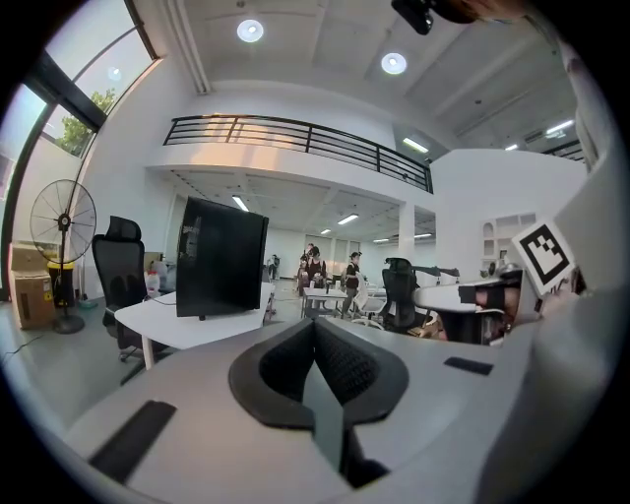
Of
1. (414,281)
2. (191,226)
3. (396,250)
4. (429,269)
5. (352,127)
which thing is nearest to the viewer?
(191,226)

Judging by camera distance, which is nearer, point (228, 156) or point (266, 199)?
point (228, 156)

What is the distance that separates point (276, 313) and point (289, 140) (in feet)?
11.885

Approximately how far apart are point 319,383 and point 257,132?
12.314 ft

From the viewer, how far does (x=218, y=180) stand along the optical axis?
306.0 cm

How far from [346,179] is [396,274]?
1785 millimetres

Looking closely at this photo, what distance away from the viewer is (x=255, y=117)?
90.94 inches

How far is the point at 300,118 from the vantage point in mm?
2589

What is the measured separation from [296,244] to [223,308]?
18.381 ft

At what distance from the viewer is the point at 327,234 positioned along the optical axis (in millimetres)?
5690

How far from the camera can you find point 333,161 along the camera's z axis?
7.884 feet

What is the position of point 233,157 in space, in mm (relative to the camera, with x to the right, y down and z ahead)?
(-1344, -1500, 2102)

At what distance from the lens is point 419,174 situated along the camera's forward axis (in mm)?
3173

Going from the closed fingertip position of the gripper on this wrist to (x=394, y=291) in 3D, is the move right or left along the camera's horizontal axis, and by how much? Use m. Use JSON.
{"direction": "right", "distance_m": 0.942}

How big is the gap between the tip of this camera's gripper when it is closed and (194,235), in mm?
608

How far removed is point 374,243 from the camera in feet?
18.583

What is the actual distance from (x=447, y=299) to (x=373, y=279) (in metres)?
6.008

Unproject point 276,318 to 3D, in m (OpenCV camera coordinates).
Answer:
(-0.776, 1.508, 2.837)

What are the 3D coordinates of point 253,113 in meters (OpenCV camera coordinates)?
(-1.278, -2.817, 2.393)

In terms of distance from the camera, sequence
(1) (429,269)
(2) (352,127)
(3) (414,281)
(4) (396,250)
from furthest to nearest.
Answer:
(4) (396,250) > (2) (352,127) > (1) (429,269) > (3) (414,281)

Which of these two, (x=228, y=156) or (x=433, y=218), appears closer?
(x=228, y=156)

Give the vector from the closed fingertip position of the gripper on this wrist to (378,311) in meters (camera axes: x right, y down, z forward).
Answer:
(0.925, 0.894, 1.817)

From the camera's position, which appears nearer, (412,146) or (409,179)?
(409,179)

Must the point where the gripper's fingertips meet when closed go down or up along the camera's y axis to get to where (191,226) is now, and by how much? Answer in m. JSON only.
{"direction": "up", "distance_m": 0.126}

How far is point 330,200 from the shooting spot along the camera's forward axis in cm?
359.2

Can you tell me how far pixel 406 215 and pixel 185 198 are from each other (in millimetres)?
5633

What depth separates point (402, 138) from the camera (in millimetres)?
3446
